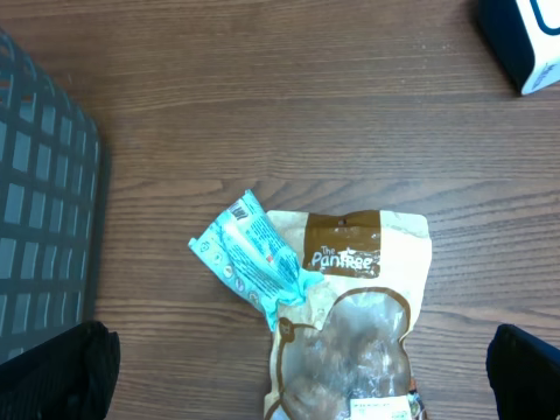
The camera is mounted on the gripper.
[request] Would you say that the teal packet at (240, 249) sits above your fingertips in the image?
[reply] Yes
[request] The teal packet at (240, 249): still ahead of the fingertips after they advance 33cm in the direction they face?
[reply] No
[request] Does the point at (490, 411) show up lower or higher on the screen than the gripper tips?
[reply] Lower
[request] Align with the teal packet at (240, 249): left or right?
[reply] left
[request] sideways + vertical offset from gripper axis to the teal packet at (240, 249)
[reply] Left: 4.5cm, down: 10.5cm
